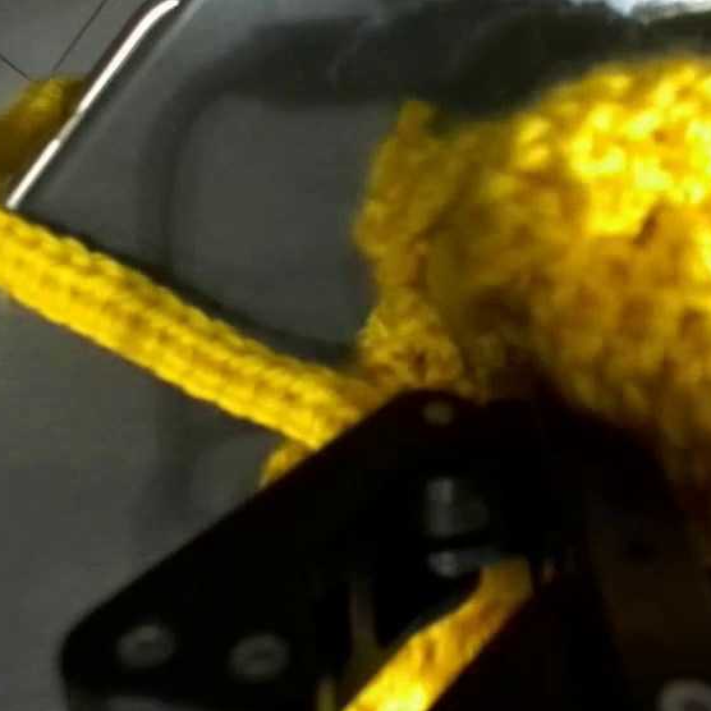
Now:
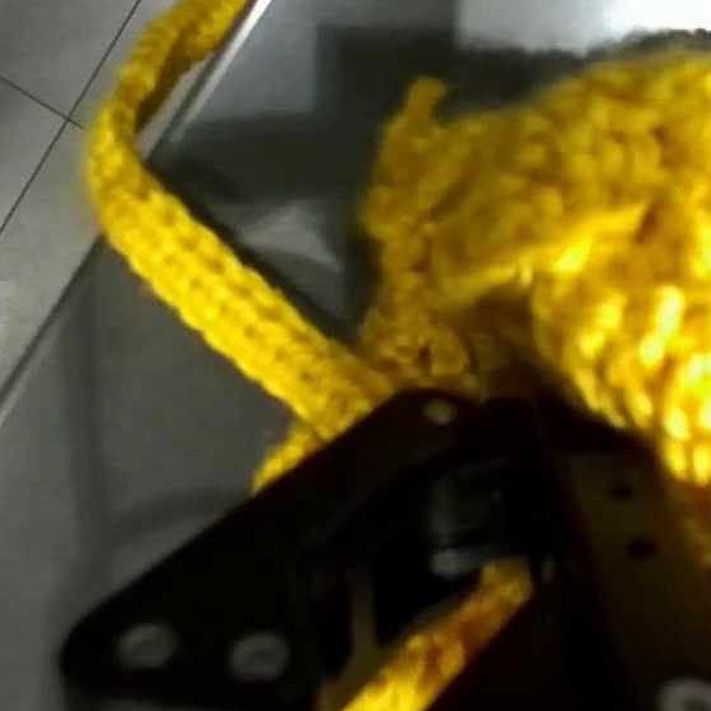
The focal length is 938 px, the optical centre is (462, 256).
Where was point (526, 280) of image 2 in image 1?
moved
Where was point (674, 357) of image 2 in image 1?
moved
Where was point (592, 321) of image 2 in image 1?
moved
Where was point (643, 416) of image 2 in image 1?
moved
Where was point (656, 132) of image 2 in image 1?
moved
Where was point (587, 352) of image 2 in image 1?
moved
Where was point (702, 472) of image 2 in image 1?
moved
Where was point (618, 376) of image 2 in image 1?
moved
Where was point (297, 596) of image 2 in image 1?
on the gripper
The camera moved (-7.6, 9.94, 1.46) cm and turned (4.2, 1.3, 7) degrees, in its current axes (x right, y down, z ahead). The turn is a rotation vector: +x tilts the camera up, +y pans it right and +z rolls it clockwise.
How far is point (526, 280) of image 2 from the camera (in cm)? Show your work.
In image 1: it moved, so can't triangulate
Depth ≈ 12.4 cm
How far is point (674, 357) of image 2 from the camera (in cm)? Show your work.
In image 1: it moved, so can't triangulate
Depth ≈ 11.2 cm
